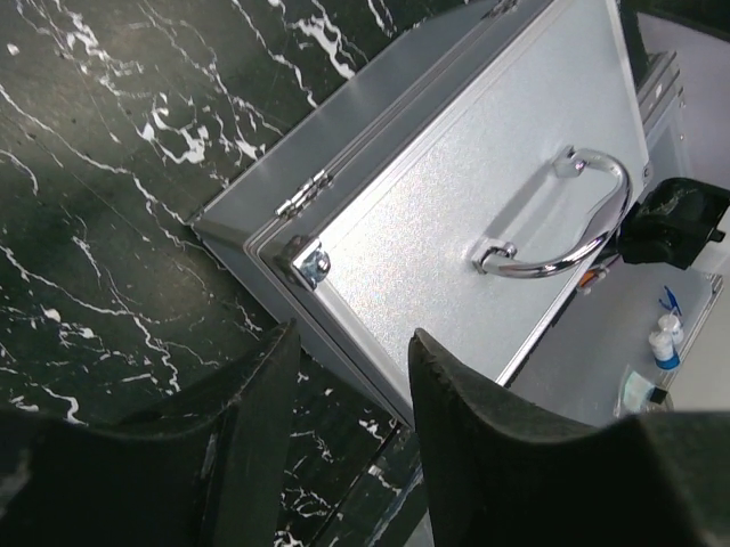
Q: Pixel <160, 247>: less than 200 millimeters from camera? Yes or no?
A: no
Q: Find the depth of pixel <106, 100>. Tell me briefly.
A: Roughly 261 millimeters.
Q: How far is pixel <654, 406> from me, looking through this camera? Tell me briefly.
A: 813 millimeters.
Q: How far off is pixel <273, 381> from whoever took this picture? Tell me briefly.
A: Roughly 101 millimeters.
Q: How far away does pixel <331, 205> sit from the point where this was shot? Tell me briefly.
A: 189 millimeters, roughly.
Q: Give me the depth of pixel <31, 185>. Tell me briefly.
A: 249 millimeters from the camera.
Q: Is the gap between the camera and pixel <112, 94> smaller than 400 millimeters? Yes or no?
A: yes
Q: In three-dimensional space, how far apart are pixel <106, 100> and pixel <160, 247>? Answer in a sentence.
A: It comes to 93 millimeters.
